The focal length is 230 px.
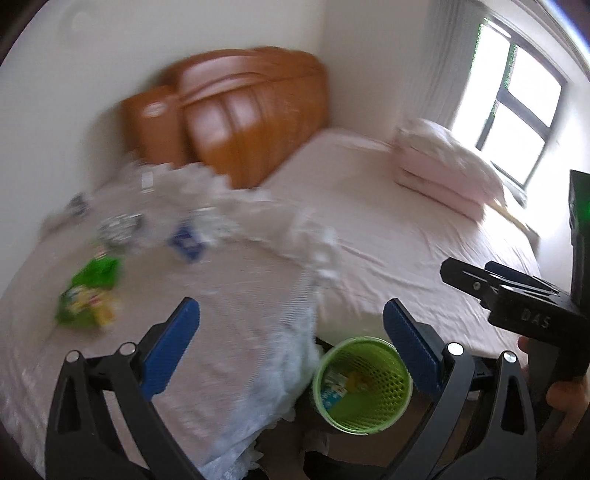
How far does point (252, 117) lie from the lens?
29.32 inches

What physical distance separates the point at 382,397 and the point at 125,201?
85.8 cm

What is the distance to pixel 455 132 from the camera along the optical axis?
5.247 feet

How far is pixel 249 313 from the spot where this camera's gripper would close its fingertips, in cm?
15.0

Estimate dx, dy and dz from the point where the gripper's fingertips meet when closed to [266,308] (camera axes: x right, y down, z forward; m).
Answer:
(-0.030, 0.048, 0.138)

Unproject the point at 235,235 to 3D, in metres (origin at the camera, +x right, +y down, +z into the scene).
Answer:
(-0.084, -0.008, 0.337)

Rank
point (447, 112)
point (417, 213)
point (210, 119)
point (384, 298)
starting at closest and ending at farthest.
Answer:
1. point (210, 119)
2. point (384, 298)
3. point (417, 213)
4. point (447, 112)

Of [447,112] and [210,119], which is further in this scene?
[447,112]

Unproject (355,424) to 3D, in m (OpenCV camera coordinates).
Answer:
(0.183, 0.521, 0.472)

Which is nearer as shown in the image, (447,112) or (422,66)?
(422,66)

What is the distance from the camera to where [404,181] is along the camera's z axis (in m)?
1.111

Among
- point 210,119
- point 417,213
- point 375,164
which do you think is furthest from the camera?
point 375,164

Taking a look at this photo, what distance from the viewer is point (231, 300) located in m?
0.270

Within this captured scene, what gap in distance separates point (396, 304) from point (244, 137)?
0.781m

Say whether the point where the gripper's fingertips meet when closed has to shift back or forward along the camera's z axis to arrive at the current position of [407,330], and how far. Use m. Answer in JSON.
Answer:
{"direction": "back", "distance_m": 0.046}

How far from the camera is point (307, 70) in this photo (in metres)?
1.063

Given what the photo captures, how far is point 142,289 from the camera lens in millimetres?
263

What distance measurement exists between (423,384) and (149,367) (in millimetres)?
103

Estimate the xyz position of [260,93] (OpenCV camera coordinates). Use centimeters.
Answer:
(-12.4, -58.1, 75.8)

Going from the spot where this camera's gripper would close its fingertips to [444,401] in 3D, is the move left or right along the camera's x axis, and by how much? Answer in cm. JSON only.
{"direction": "right", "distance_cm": 4.4}

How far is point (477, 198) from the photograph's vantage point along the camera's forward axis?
37.27 inches

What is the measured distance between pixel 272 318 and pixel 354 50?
1.765 meters

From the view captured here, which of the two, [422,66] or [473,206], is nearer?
[473,206]

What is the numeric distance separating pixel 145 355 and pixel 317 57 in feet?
6.046

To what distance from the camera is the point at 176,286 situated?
0.274 m

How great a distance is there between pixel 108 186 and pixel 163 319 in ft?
1.408

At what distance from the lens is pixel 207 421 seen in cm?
17.1
